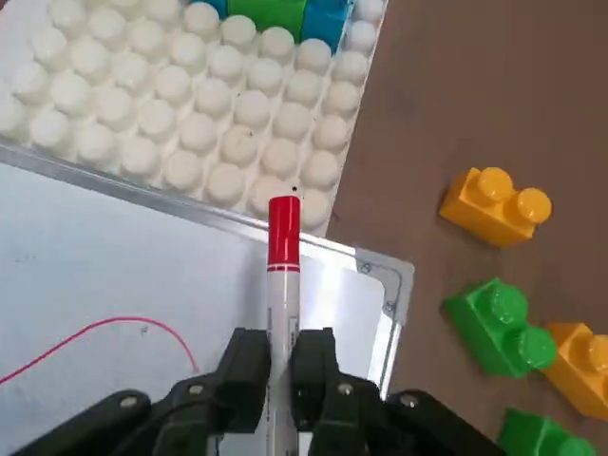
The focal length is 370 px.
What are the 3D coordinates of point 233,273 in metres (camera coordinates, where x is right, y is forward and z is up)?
(-0.050, 0.250, -0.028)

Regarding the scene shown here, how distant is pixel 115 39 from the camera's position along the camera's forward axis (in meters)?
0.277

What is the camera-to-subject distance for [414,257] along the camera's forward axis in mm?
295

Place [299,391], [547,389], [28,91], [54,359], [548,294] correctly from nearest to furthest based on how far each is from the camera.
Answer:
[299,391], [54,359], [28,91], [547,389], [548,294]

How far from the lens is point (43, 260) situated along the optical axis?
0.782ft

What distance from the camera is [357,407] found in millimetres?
94

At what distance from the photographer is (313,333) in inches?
5.48

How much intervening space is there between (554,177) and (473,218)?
0.366ft

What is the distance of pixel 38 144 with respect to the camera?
0.249 m

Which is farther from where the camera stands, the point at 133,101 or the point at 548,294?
the point at 548,294

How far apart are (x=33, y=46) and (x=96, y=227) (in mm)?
144

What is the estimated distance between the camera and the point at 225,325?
241mm

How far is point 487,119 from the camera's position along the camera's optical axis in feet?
1.112

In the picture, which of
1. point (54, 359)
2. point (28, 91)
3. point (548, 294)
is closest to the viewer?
point (54, 359)

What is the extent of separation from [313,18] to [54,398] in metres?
0.314

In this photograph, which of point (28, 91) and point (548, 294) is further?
point (548, 294)

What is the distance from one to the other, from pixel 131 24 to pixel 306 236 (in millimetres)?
219

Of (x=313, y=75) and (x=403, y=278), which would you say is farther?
(x=313, y=75)

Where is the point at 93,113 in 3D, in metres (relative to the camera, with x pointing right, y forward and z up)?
(-0.153, 0.261, 0.085)

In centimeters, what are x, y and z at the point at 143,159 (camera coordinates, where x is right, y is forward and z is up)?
(-11.3, 25.3, 5.0)

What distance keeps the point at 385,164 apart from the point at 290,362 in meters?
0.221

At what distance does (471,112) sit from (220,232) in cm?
25.4

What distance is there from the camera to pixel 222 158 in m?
0.263
